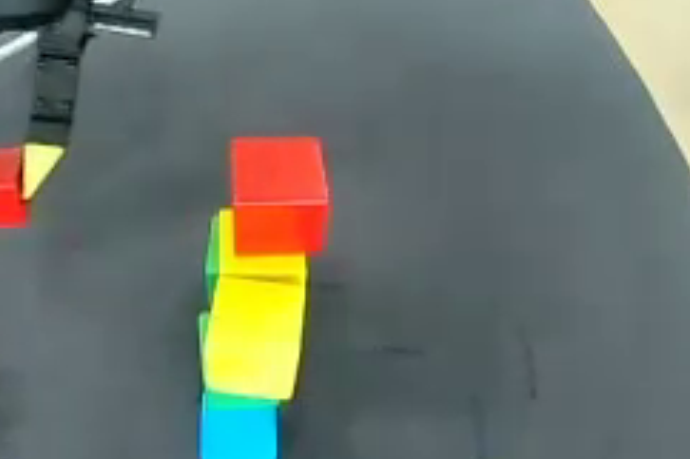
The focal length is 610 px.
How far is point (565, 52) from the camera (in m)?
0.457
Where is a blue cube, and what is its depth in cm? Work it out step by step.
Position in the image: (238, 431)
Edges: (201, 436), (277, 436)
Apparent size = 277 - 201 = 76 px
Physical size ≈ 3.1 cm
Depth = focal length × physical size / apparent size = 610 × 3.1 / 76 = 24.9 cm
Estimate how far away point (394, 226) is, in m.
0.336
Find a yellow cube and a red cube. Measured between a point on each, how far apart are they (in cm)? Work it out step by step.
Yellow cube: at (258, 317), depth ≈ 19.7 cm
Red cube: at (283, 195), depth ≈ 19.0 cm
Difference in the image plane ≈ 4.0 cm
Depth difference = 19.7 - 19.0 = 0.7 cm
Total distance = √(difference in the image plane² + depth difference²) = √(4.0² + 0.7²) = 4.1 cm
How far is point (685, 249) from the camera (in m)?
0.336
